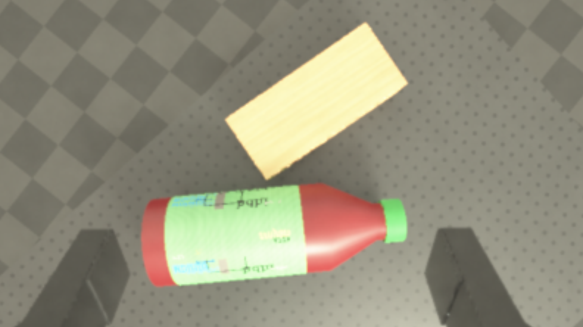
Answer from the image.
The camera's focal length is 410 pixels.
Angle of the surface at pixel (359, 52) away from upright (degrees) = 90 degrees
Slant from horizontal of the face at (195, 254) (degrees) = 12 degrees
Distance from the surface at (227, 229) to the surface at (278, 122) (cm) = 8 centimeters
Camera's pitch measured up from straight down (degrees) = 3 degrees
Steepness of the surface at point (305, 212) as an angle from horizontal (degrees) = 26 degrees
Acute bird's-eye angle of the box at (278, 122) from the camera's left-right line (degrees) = 35 degrees
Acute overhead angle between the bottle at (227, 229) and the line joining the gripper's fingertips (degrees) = 5 degrees
